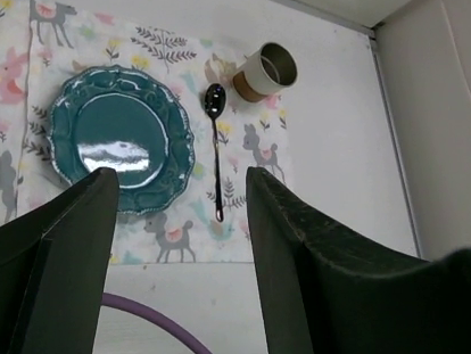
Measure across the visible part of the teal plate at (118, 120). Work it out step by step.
True span: about 19.9 cm
Opposite edges: (56, 100), (189, 174)
Span in the image = sqrt((189 - 56)^2 + (174 - 100)^2) = 152 px
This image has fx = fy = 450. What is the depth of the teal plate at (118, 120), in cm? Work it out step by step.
Depth = focal length * true span / span in the image = 450 * 19.9 / 152 = 58.9 cm
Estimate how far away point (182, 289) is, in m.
0.568
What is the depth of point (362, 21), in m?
1.032
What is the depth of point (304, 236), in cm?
8.5
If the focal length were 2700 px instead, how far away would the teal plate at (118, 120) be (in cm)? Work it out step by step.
Depth = focal length * true span / span in the image = 2700 * 19.9 / 152 = 353.5 cm
